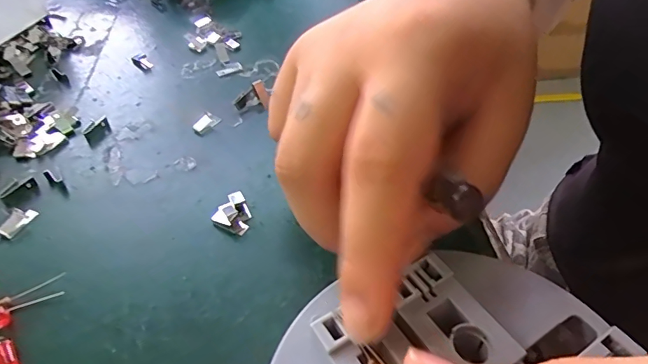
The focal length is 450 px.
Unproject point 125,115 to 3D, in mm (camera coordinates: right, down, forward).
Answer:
(-100, -33, 228)

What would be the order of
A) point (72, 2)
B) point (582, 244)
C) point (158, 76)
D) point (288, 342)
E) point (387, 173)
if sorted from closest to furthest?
point (387, 173), point (288, 342), point (582, 244), point (158, 76), point (72, 2)

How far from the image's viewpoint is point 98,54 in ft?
0.888

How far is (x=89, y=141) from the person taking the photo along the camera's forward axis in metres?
0.214

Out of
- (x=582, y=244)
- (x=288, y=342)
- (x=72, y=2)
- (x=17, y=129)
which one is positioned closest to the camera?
(x=288, y=342)

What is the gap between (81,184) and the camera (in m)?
0.195

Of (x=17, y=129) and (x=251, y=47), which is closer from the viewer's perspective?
(x=17, y=129)

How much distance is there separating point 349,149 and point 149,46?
206 mm

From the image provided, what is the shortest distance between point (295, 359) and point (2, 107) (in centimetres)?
20.6

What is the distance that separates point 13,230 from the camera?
0.579ft

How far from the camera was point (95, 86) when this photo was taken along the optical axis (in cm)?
24.8

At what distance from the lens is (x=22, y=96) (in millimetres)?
236

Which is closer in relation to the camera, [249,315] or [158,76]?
[249,315]

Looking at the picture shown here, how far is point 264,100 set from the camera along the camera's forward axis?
0.771 ft

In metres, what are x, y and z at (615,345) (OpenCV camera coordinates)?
(0.077, 0.043, 0.119)

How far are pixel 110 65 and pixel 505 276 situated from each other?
23.6cm

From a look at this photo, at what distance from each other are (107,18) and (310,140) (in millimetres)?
249

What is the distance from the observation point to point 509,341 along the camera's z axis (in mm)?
123

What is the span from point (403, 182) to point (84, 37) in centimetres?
25.8

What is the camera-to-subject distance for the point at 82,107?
0.766 ft

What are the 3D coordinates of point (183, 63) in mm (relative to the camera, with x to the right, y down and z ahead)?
(-81, -68, 261)

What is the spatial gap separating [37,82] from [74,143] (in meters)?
0.065

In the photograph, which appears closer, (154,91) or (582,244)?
(582,244)
